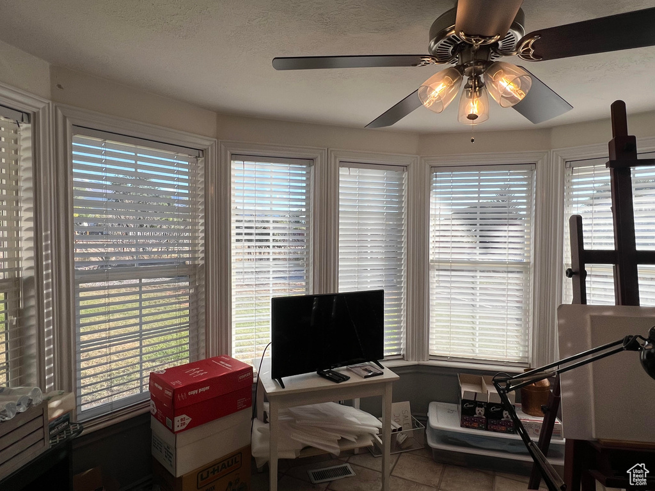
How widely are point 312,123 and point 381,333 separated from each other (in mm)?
1624

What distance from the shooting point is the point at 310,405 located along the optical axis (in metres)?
2.38

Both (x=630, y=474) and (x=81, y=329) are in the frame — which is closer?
(x=630, y=474)

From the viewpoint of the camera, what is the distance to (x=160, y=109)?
8.05 feet

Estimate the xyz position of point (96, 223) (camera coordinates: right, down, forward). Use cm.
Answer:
(-129, -12, 222)

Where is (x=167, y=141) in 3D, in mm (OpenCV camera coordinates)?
(-1014, -657, 2504)

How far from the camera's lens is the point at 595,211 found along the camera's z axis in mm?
2908

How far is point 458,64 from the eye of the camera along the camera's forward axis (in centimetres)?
138

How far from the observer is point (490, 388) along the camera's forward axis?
3.01 metres

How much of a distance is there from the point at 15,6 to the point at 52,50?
38 centimetres

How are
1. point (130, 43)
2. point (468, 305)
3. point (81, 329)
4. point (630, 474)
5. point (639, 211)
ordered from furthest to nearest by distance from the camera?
1. point (468, 305)
2. point (639, 211)
3. point (81, 329)
4. point (130, 43)
5. point (630, 474)

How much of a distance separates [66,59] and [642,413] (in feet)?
9.28

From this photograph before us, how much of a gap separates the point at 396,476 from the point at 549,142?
8.84ft

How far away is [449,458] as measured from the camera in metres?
2.83

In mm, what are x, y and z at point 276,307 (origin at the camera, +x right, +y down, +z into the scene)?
(-299, 367, 2330)

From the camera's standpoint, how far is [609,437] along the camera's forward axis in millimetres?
1360

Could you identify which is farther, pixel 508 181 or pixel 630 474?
pixel 508 181

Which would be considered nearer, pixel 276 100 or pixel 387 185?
pixel 276 100

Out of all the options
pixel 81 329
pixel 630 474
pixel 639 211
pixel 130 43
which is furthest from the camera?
pixel 639 211

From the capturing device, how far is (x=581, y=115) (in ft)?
8.89

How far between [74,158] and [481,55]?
6.74 ft

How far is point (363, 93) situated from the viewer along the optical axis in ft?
7.55

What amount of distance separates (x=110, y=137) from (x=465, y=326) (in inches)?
114
